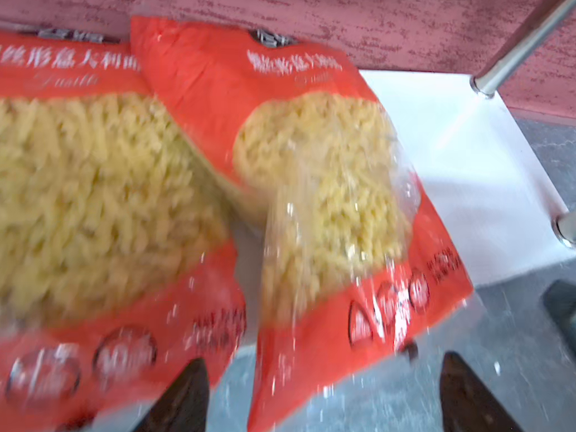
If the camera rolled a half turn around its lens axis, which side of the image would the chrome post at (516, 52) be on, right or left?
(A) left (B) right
A
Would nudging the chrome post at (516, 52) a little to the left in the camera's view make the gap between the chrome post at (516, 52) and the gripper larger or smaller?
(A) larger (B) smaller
B
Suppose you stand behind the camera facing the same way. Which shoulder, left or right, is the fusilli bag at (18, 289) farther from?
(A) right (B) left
A
